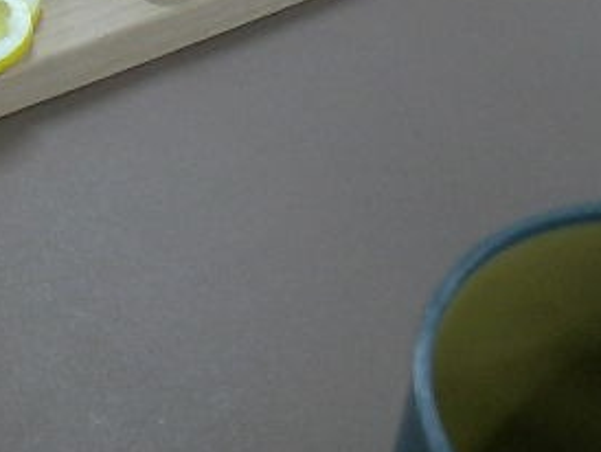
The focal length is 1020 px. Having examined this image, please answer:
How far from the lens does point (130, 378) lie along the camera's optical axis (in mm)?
258

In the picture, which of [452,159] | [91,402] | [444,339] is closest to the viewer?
[444,339]

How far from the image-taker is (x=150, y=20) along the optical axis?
1.154ft

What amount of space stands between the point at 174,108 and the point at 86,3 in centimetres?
5.1

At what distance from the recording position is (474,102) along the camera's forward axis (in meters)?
0.362

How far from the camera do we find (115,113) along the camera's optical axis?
340 millimetres

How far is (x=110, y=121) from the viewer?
1.101 ft

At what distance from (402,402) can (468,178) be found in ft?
0.310

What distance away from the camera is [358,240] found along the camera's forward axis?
0.305 m

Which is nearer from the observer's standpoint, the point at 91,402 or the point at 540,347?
the point at 540,347

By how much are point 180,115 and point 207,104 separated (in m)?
0.011

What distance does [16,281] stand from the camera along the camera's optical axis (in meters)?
0.278

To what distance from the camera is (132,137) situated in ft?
1.085

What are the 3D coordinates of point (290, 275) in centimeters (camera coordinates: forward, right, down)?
(29.1, -0.3, 1.4)

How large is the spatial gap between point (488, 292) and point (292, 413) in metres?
0.095

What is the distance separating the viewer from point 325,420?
25.4 cm

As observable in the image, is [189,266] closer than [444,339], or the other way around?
[444,339]

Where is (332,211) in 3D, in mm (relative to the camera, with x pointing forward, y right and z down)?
(313, 9, -4)

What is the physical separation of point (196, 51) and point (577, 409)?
8.45 inches

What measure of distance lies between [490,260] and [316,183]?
0.159 metres

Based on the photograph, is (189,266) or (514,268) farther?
(189,266)

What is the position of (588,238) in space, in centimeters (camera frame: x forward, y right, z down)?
(17.6, 4.7, 0.2)

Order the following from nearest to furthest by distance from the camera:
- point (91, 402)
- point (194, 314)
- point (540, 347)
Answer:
point (540, 347) → point (91, 402) → point (194, 314)
